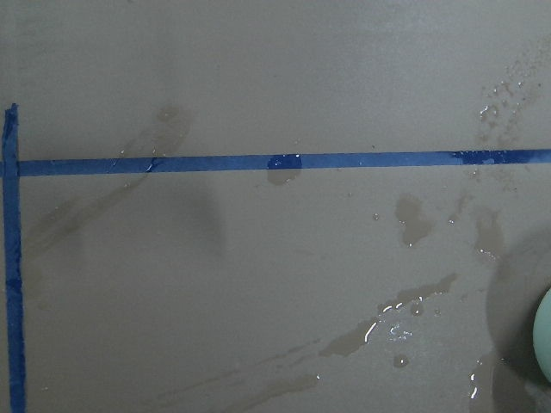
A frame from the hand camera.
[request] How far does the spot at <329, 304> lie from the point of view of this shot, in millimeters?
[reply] 275 mm.
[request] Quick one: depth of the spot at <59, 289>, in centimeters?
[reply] 25.5 cm.
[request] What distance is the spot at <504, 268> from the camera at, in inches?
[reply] 11.5 in.
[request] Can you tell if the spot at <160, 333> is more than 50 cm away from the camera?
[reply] No.
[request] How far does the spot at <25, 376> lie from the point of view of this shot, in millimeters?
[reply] 251 mm.
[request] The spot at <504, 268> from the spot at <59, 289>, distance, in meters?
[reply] 0.306 m.
